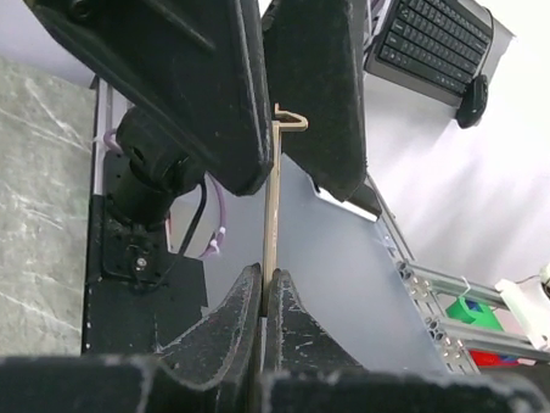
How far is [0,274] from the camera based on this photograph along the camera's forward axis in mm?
409

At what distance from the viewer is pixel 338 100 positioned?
16.4 cm

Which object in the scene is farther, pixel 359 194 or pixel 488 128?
pixel 488 128

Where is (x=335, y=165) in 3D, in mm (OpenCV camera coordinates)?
(21, -14, 165)

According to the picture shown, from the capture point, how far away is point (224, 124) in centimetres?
11.6

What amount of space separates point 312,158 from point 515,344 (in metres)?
0.82

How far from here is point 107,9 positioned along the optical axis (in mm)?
134

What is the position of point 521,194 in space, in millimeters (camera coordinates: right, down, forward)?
(677, -33, 1283)

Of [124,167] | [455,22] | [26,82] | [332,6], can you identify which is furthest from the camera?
[455,22]

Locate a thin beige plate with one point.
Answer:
(270, 213)

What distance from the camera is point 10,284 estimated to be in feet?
1.34

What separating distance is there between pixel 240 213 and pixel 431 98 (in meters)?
0.41

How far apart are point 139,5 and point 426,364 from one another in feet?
2.13

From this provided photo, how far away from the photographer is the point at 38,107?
596mm

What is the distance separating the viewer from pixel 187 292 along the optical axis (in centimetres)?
50.2

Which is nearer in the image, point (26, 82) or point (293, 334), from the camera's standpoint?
point (293, 334)

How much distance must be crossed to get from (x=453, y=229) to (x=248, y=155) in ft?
4.25

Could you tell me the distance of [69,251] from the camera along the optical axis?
0.47 m
